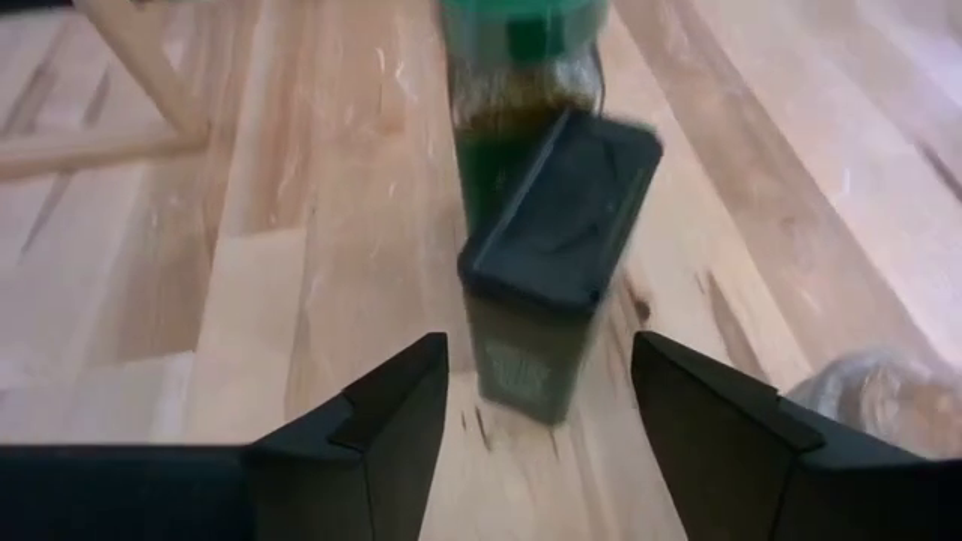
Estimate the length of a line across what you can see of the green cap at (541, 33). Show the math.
Physical size ≈ 3.8 cm
Edges: (444, 33), (597, 33)
Size in the image = 597 - 444 = 153 px
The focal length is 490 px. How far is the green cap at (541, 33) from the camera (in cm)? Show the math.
Depth = focal length · physical size / size in the image = 490 · 3.8 / 153 = 12.2 cm
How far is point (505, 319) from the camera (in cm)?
10.5
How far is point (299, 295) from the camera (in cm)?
19.7
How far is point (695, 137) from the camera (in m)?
0.232
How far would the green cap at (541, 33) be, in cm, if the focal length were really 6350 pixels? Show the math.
Depth = focal length · physical size / size in the image = 6350 · 3.8 / 153 = 157.7 cm
